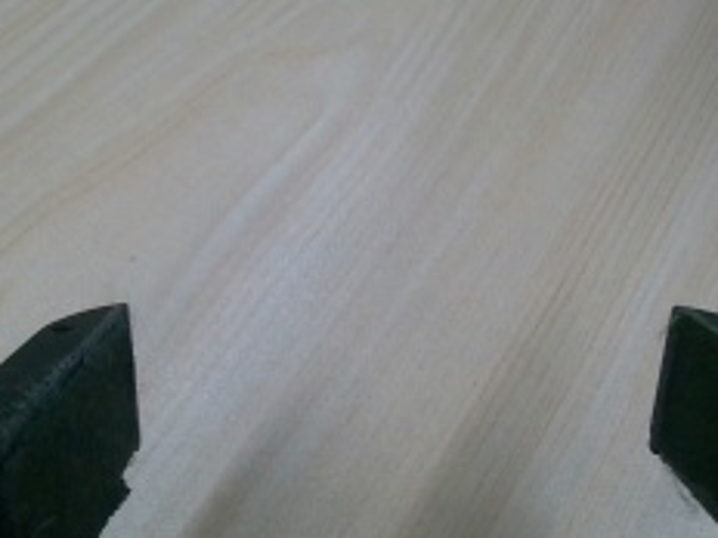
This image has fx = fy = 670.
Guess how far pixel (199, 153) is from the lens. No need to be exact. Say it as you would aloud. sixteen centimetres
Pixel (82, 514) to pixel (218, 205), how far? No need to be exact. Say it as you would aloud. nine centimetres
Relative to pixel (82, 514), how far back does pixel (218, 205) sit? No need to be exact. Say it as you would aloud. eight centimetres
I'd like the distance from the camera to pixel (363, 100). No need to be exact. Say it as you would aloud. eighteen centimetres
